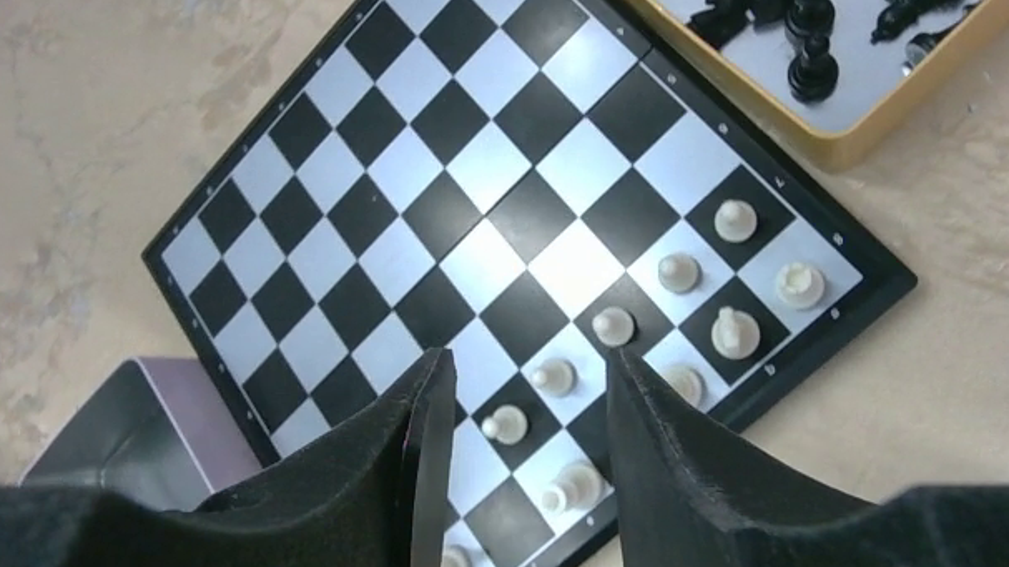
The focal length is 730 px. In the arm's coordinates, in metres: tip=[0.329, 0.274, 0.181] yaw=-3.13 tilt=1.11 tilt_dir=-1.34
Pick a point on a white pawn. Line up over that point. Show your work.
White pawn: pixel (737, 218)
Where the gripper would land: (695, 385)
Gap right in the picture ≈ 0.025 m
Gap up in the picture ≈ 0.062 m
Picture right, in the arm's axes = (cos(yaw), sin(yaw)) = (cos(-3.13), sin(-3.13)) = (-1.000, -0.012)
Picture up, in the arm's axes = (-sin(yaw), cos(yaw)) = (0.012, -1.000)
Move = gap right × picture right + gap up × picture up = 0.025 × (-1.000, -0.012) + 0.062 × (0.012, -1.000) = (-0.024, -0.062) m
Target = tip + move = (0.329, 0.274) + (-0.024, -0.062) = (0.305, 0.212) m
Distance to move = √((-0.024)² + (-0.062)²) = 0.066 m
Lined up already (within 0.02 m)? 0.066 ≥ 0.02, so no
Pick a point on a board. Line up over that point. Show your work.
Board: pixel (491, 152)
Where the gripper would land: (695, 385)
Gap right in the picture ≈ -0.084 m
Gap up in the picture ≈ 0.106 m
Picture right, in the arm's axes = (cos(yaw), sin(yaw)) = (cos(-3.13), sin(-3.13)) = (-1.000, -0.012)
Picture up, in the arm's axes = (-sin(yaw), cos(yaw)) = (0.012, -1.000)
Move = gap right × picture right + gap up × picture up = -0.084 × (-1.000, -0.012) + 0.106 × (0.012, -1.000) = (0.085, -0.105) m
Target = tip + move = (0.329, 0.274) + (0.085, -0.105) = (0.414, 0.169) m
Distance to move = √(0.085² + (-0.105)²) = 0.135 m
Lined up already (within 0.02 m)? 0.135 ≥ 0.02, so no
